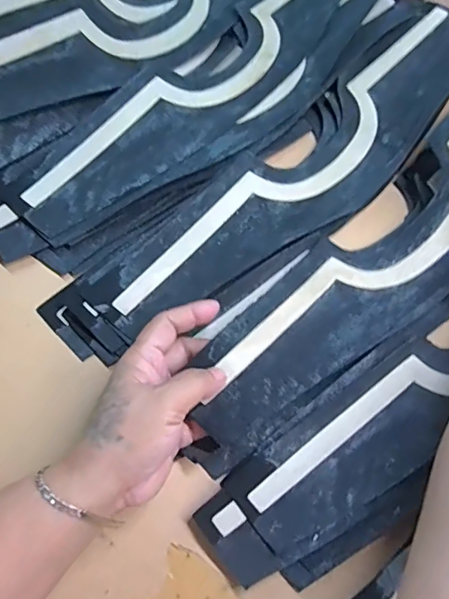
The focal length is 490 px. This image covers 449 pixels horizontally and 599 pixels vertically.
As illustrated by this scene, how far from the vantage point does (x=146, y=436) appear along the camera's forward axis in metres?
0.258

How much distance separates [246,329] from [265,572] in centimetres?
14.6

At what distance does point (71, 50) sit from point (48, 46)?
0.020 meters

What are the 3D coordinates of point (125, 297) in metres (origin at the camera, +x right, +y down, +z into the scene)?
(-0.071, -0.001, 0.348)

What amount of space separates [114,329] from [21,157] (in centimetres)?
15.1

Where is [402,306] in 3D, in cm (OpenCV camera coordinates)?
(13.0, 0.5, 36.4)

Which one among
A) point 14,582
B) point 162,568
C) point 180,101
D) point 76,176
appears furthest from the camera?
point 180,101

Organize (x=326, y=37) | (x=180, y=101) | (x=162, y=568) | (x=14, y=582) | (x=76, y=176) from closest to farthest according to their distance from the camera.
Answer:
1. (x=14, y=582)
2. (x=162, y=568)
3. (x=76, y=176)
4. (x=180, y=101)
5. (x=326, y=37)

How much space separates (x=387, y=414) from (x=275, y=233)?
0.499 feet

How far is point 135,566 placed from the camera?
11.89 inches

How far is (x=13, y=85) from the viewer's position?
0.354m

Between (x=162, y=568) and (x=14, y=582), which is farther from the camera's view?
(x=162, y=568)

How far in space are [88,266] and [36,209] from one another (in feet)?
0.189

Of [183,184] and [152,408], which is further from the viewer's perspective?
[183,184]

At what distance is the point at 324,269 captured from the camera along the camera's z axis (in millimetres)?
366

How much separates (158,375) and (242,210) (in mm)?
158

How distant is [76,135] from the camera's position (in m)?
0.380

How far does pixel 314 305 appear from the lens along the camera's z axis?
352 millimetres

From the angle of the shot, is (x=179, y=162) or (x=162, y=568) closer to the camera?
(x=162, y=568)

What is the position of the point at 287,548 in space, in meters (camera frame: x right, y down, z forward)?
(0.038, 0.152, 0.305)

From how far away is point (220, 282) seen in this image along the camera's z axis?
14.10 inches

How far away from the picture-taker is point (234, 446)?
0.332m

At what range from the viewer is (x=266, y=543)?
0.304 meters
